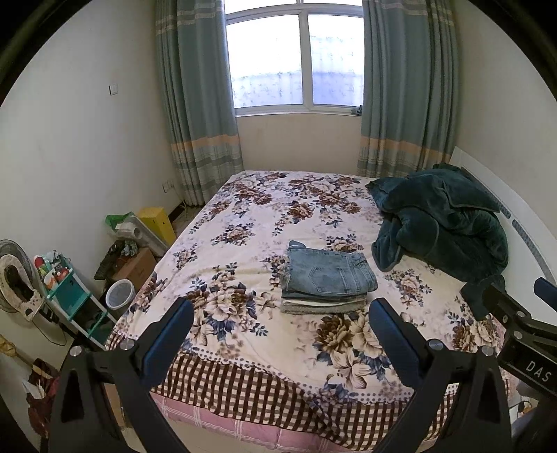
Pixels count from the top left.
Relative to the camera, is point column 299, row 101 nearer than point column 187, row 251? no
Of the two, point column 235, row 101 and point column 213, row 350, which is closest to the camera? point column 213, row 350
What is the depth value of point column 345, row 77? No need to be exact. 42 inches
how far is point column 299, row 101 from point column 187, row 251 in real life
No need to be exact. 46 inches
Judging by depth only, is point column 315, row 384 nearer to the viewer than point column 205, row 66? yes
